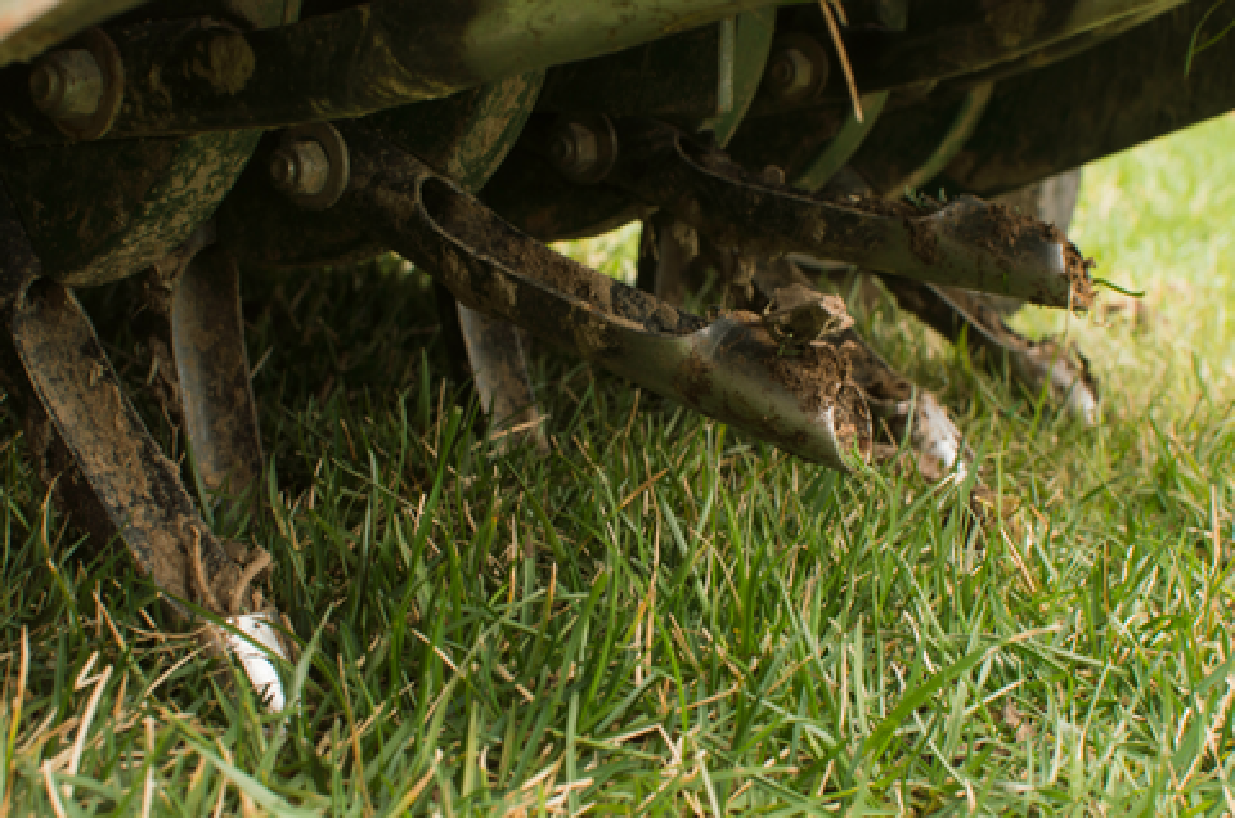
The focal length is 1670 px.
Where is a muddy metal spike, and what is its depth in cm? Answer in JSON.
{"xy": [608, 312], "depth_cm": 47.0}
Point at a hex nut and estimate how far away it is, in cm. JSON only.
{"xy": [68, 83], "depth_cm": 45.1}
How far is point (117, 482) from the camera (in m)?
0.496
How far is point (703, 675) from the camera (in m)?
0.482
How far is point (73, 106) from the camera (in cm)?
45.7
